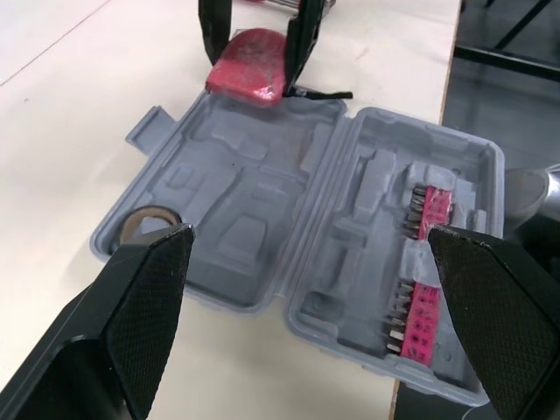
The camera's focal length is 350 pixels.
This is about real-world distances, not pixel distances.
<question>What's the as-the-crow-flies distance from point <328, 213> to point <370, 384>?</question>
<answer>Straight line: 10.6 centimeters.</answer>
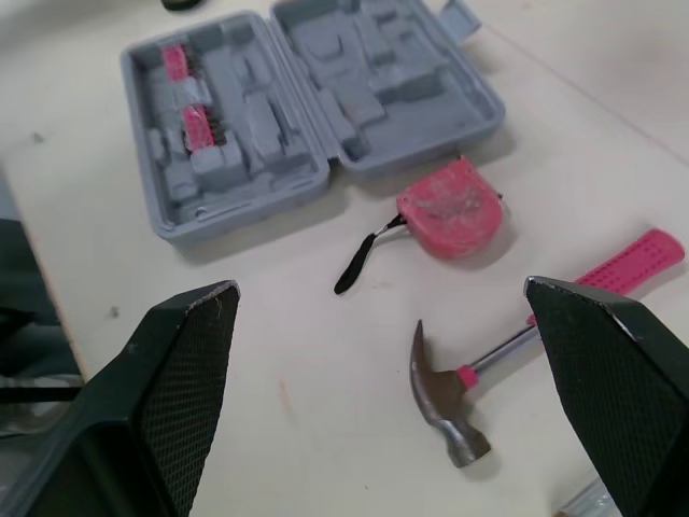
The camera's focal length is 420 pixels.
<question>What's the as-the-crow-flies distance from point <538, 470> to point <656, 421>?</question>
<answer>Straight line: 17.5 centimeters.</answer>
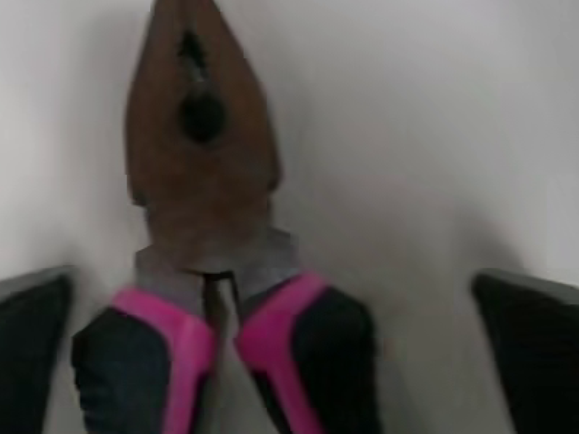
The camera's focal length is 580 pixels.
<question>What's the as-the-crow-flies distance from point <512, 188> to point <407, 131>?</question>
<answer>Straight line: 2.3 centimeters.</answer>
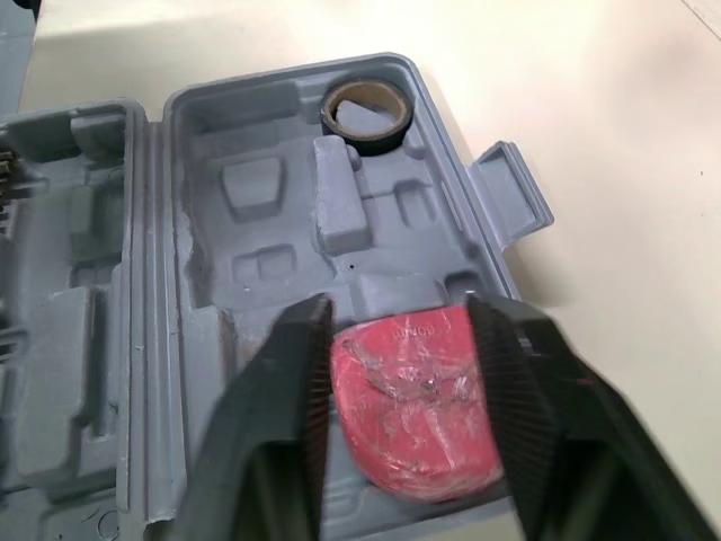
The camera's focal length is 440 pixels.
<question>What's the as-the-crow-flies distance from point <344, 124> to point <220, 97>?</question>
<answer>Straight line: 6.1 centimeters.</answer>
